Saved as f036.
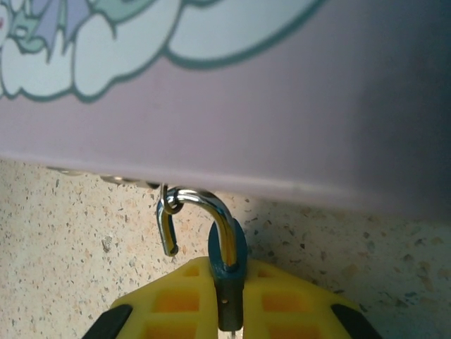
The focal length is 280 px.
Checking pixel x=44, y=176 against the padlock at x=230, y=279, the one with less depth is the padlock at x=230, y=279.
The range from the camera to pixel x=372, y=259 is 8.1cm.
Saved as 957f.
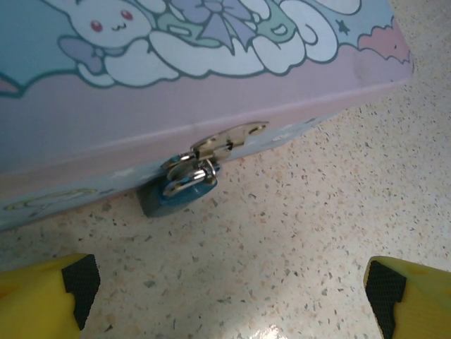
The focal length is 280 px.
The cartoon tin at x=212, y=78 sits 5.7cm from the camera.
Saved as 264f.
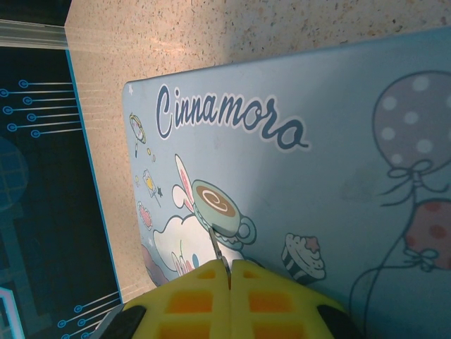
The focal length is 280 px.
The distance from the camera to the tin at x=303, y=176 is 6.7cm.
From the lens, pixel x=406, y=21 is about 10.8cm away.
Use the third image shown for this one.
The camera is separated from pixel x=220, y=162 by 9.2cm.
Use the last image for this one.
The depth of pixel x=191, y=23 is 22.0cm.
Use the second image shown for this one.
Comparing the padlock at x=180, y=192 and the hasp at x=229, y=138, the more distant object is the padlock.
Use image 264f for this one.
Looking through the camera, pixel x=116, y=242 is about 58.2cm away.
